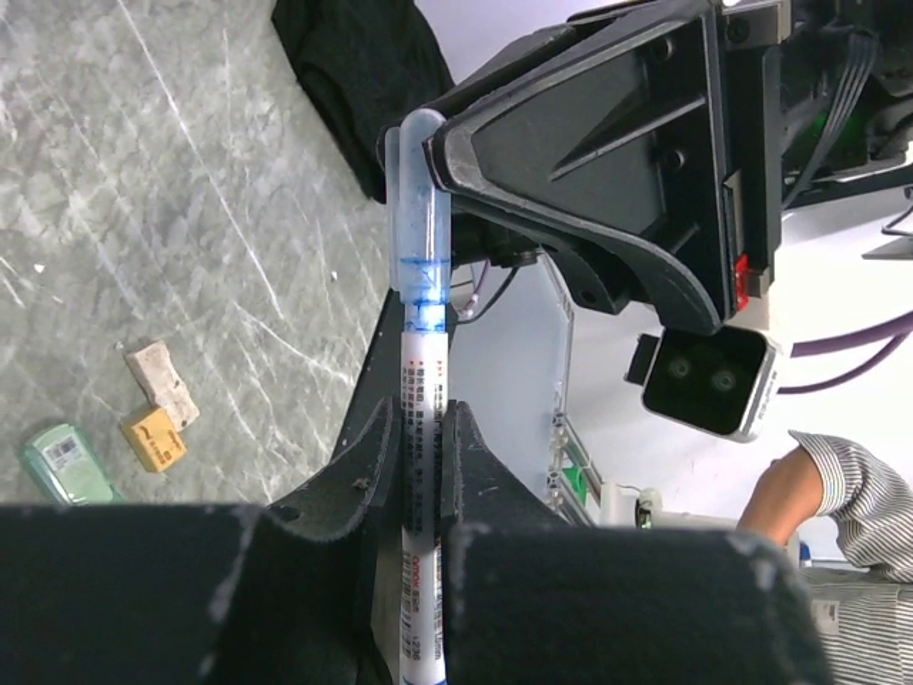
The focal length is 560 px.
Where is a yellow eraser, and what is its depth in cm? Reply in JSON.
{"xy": [153, 438], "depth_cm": 32.1}
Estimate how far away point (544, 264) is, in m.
1.10
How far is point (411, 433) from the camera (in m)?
0.12
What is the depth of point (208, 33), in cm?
41.1
